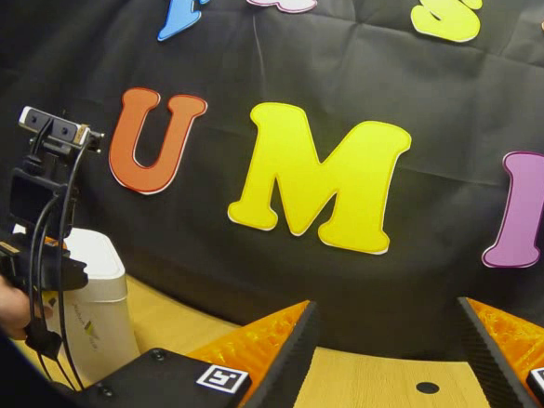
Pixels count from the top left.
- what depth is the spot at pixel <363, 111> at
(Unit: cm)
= 58.7
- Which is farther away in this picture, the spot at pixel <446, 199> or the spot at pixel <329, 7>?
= spot at pixel <329, 7>
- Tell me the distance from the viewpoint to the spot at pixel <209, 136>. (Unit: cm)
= 70.0
